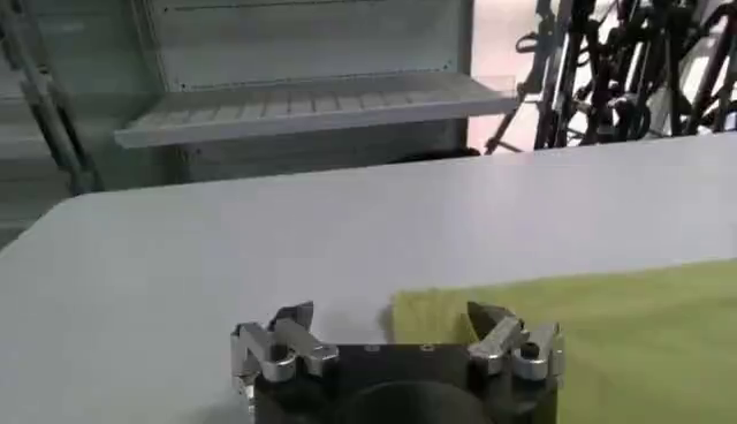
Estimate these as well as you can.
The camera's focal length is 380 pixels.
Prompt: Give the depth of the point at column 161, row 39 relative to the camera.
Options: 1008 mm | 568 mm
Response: 1008 mm

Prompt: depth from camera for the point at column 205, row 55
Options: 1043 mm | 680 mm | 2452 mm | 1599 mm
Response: 1043 mm

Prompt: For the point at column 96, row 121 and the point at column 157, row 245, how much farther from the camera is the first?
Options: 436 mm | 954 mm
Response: 436 mm

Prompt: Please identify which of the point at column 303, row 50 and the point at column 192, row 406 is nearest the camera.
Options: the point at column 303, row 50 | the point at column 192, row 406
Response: the point at column 192, row 406

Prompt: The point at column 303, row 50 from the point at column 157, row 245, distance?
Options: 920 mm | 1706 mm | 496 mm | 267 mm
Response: 920 mm

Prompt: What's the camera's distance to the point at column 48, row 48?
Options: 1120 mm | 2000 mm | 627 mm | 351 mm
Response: 627 mm

